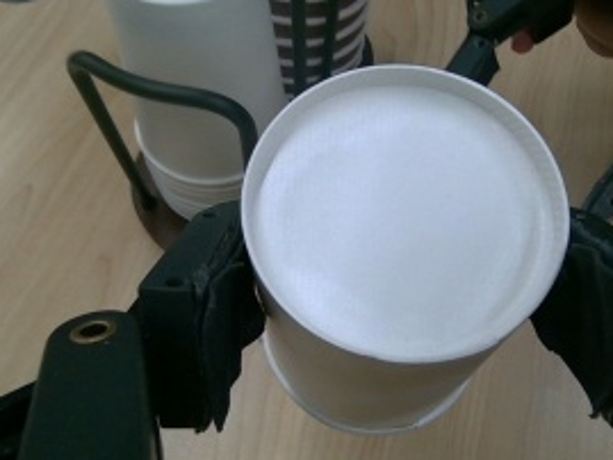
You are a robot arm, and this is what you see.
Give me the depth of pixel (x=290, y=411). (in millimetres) 240 millimetres
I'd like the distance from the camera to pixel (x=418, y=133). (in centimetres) 8.9 centimetres
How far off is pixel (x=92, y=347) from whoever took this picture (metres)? 0.068 metres
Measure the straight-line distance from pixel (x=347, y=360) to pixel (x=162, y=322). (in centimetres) 2.8 centimetres
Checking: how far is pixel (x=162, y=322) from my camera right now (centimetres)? 7.3 centimetres
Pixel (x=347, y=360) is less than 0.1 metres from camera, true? yes
